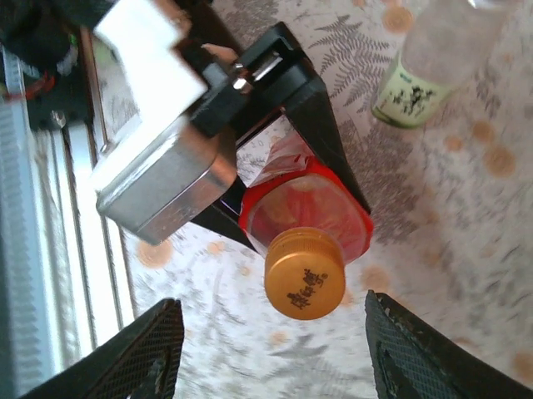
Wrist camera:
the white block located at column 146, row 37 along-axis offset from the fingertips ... 0.9 inches
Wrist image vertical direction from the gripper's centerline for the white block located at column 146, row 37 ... up
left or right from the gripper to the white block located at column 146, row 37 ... left
